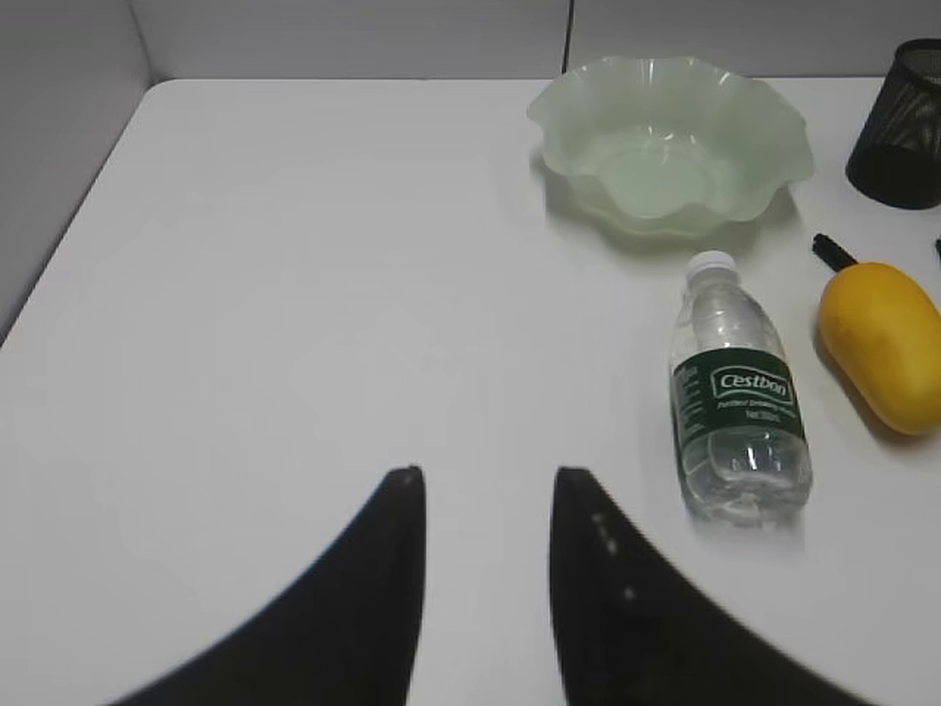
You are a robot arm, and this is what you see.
### How much does the wrist need to advance for the fingertips to be even with the bottle at x=738, y=399, in centimeters? Round it.
24 cm

### Need the left-right offset of the bottle at x=738, y=399 wrt the fingertips. [centimeters] Round it.
right: 13 cm

